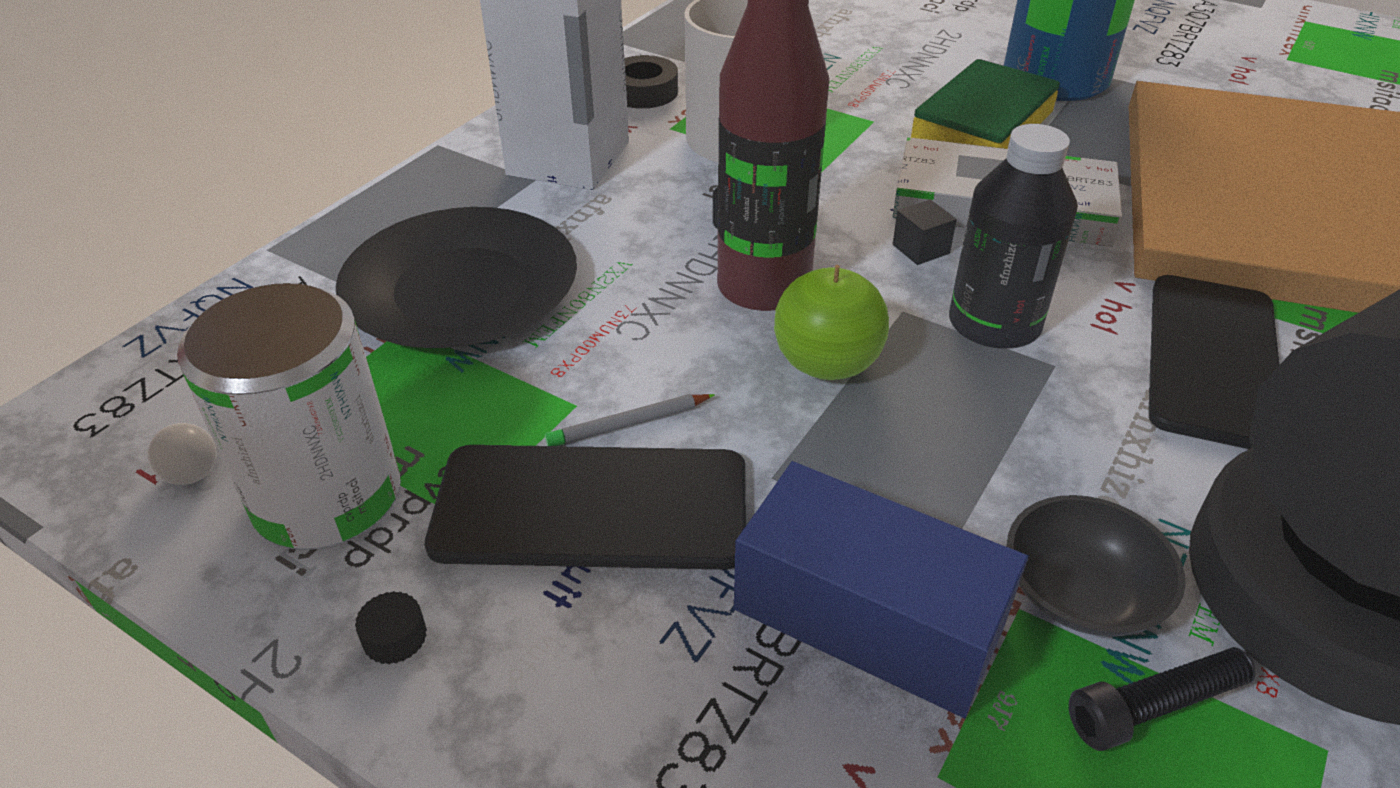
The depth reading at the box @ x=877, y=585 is 16.5 in.
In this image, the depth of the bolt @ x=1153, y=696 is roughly 16.4 in.
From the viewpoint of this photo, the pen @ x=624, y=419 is 21.7 in away.
